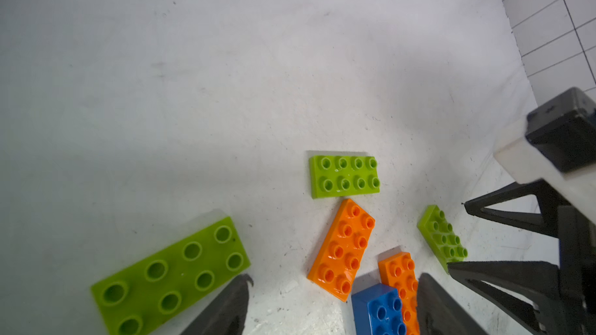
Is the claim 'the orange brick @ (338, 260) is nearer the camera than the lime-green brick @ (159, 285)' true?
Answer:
No
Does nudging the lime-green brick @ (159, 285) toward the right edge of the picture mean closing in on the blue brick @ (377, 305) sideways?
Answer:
Yes
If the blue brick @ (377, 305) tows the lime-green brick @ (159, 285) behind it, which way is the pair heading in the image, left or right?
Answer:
Right
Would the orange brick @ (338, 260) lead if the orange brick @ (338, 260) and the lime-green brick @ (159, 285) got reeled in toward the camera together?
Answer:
No
